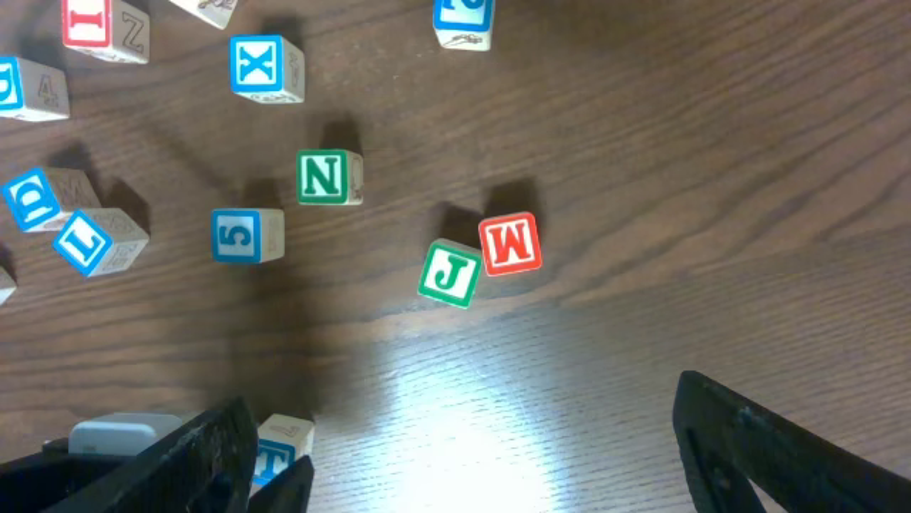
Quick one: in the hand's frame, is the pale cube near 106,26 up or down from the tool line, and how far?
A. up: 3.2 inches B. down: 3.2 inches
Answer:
A. up: 3.2 inches
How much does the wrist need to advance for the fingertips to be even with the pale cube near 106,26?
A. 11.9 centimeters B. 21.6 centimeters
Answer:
B. 21.6 centimeters
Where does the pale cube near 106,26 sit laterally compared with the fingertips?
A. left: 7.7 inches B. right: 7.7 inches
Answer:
A. left: 7.7 inches
